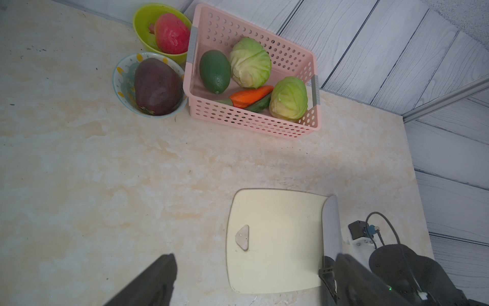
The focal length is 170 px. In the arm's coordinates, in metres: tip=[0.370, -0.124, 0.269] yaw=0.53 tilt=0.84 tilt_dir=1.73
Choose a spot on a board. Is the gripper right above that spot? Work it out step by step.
Board: at (277, 238)
Spot straight below the gripper: (195, 226)
Gap right in the picture ≈ 0.174 m
Gap up in the picture ≈ -0.027 m
Picture right, in the arm's axes = (cos(yaw), sin(yaw)) = (cos(0.53), sin(0.53)) = (0.863, 0.506)
Picture up, in the arm's axes = (-sin(yaw), cos(yaw)) = (-0.506, 0.863)
Move = gap right × picture right + gap up × picture up = 0.174 × (0.863, 0.506) + (-0.027) × (-0.506, 0.863) = (0.164, 0.065) m
New position = tip + move = (0.370, -0.124) + (0.164, 0.065) = (0.534, -0.059) m
Distance to move = √(0.164² + 0.065²) = 0.176 m
Lined up (within 0.02 m)? 0.176 ≥ 0.02, so no
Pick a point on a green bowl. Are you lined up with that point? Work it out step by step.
Green bowl: at (143, 26)
Spot straight below the gripper: (195, 226)
Gap right in the picture ≈ -0.138 m
Gap up in the picture ≈ 0.354 m
Picture right, in the arm's axes = (cos(yaw), sin(yaw)) = (cos(0.53), sin(0.53)) = (0.863, 0.506)
Picture up, in the arm's axes = (-sin(yaw), cos(yaw)) = (-0.506, 0.863)
Move = gap right × picture right + gap up × picture up = -0.138 × (0.863, 0.506) + 0.354 × (-0.506, 0.863) = (-0.298, 0.236) m
New position = tip + move = (0.370, -0.124) + (-0.298, 0.236) = (0.072, 0.112) m
Distance to move = √((-0.298)² + 0.236²) = 0.380 m
Lined up (within 0.02 m)? 0.380 ≥ 0.02, so no
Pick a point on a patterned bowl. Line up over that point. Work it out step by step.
Patterned bowl: at (122, 79)
Spot straight below the gripper: (195, 226)
Gap right in the picture ≈ -0.147 m
Gap up in the picture ≈ 0.226 m
Picture right, in the arm's axes = (cos(yaw), sin(yaw)) = (cos(0.53), sin(0.53)) = (0.863, 0.506)
Picture up, in the arm's axes = (-sin(yaw), cos(yaw)) = (-0.506, 0.863)
Move = gap right × picture right + gap up × picture up = -0.147 × (0.863, 0.506) + 0.226 × (-0.506, 0.863) = (-0.241, 0.121) m
New position = tip + move = (0.370, -0.124) + (-0.241, 0.121) = (0.129, -0.003) m
Distance to move = √((-0.241)² + 0.121²) = 0.270 m
Lined up before the move (within 0.02 m)? 0.270 ≥ 0.02, so no
